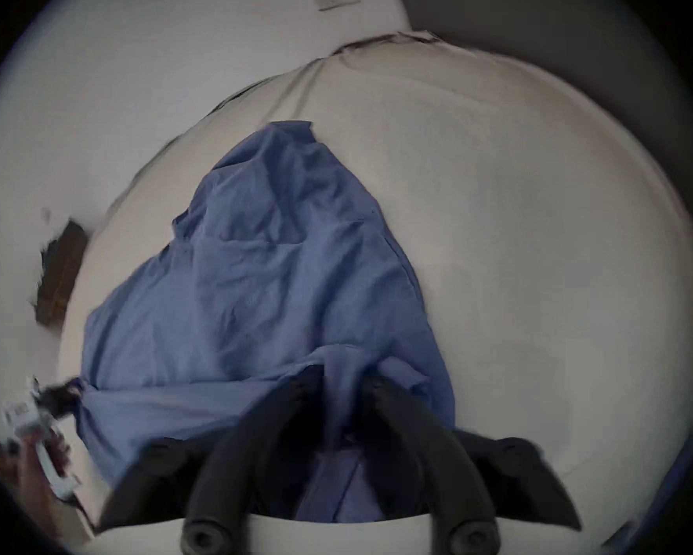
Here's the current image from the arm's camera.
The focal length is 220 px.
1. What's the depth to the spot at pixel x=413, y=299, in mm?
approximately 123 mm
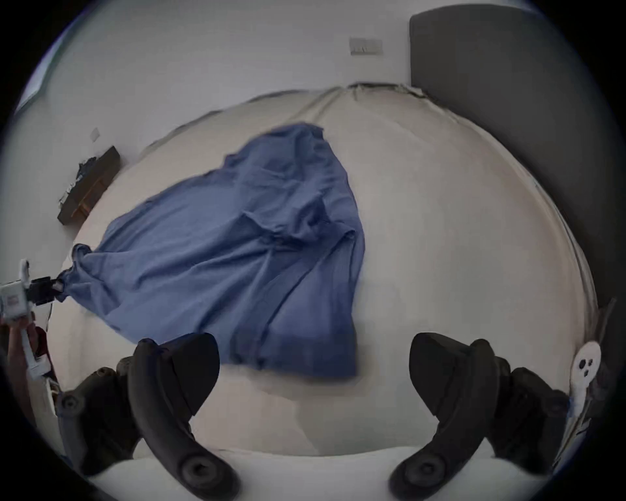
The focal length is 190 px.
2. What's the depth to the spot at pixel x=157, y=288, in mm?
approximately 176 mm
